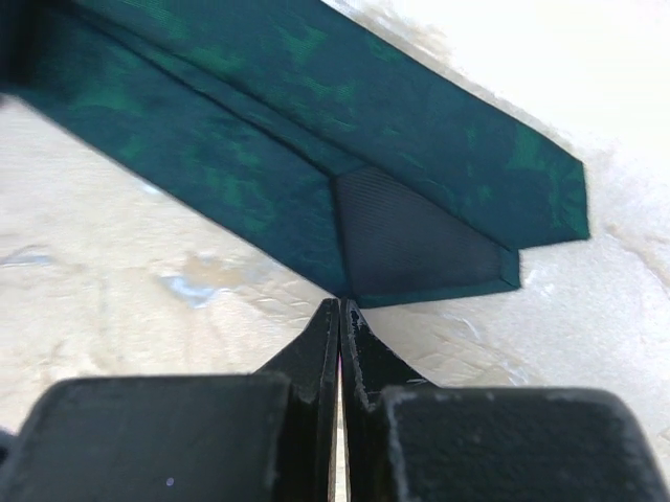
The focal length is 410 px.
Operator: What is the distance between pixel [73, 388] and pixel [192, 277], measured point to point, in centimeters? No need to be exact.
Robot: 13 centimeters.
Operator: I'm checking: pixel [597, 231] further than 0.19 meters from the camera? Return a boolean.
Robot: False
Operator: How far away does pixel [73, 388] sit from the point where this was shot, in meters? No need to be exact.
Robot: 0.03 meters.
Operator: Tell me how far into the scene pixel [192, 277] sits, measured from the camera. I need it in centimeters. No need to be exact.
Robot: 16 centimeters.
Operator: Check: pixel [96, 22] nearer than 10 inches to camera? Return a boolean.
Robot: True
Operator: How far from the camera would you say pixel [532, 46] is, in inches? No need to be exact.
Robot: 4 inches.
